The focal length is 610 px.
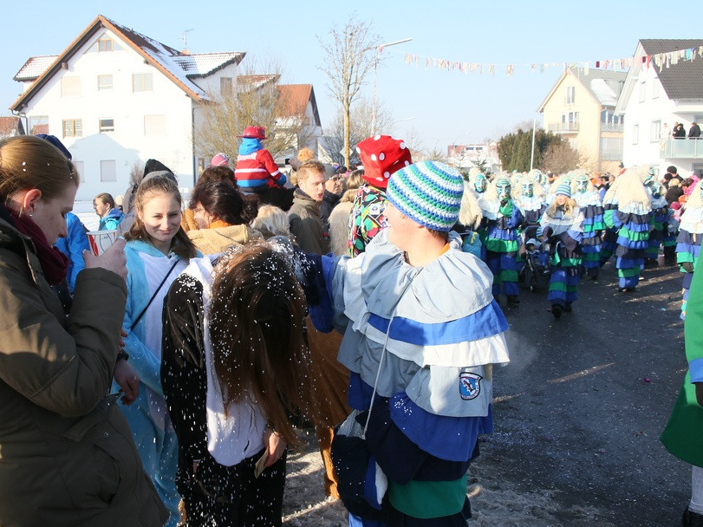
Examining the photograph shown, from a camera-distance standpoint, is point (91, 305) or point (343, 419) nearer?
point (91, 305)

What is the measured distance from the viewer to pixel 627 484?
4.25m

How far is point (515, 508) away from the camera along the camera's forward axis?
384 cm

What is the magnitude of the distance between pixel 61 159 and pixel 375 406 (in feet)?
4.54

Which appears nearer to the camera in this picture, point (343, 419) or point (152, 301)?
point (152, 301)

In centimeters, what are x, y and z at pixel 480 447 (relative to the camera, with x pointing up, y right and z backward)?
(-141, 99, -476)

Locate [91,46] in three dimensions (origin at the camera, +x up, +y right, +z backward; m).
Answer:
(13.88, -16.62, -38.54)

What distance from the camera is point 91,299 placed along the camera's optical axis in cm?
170

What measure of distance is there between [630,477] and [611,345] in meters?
3.90

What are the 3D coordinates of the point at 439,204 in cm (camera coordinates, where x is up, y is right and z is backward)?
(22, 33, -232)

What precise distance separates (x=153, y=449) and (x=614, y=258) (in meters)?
15.3

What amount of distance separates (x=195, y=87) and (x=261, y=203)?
36.6 meters

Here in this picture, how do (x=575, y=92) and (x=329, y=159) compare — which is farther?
(x=575, y=92)

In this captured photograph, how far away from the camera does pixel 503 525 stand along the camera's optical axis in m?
3.61

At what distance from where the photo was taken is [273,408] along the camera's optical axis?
232 cm

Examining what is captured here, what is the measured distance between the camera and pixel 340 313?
2559 mm

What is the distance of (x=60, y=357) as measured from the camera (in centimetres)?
151

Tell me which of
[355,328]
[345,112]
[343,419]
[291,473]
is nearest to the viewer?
[355,328]

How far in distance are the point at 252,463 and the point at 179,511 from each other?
1285 millimetres

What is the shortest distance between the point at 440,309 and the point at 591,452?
3281mm

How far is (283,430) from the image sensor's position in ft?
7.71

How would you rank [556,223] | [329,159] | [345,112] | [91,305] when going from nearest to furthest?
[91,305] < [556,223] < [345,112] < [329,159]

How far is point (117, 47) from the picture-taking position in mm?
38524
